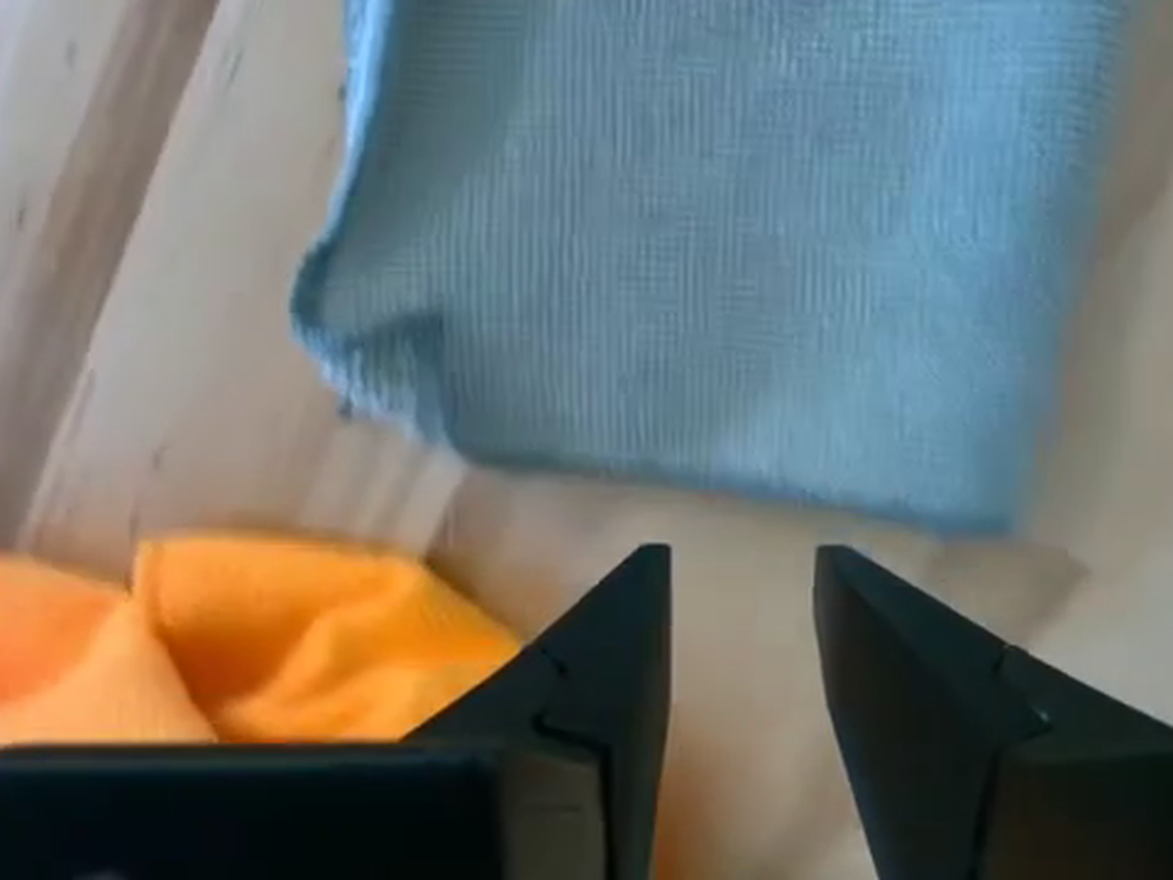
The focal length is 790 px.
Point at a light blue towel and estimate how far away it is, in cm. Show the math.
Position in the image: (695, 260)
Edge pixels: (347, 165), (1078, 271)
Span in the image = √((1078 - 347)² + (271 - 165)²) = 739 px
Physical span ≈ 14.4 cm
Distance = focal length · physical span / span in the image = 790 · 14.4 / 739 = 15.4 cm
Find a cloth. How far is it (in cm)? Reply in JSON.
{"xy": [277, 639], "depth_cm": 16.4}
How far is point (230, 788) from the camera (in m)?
0.03
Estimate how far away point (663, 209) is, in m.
0.16
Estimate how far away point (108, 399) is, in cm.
17.4
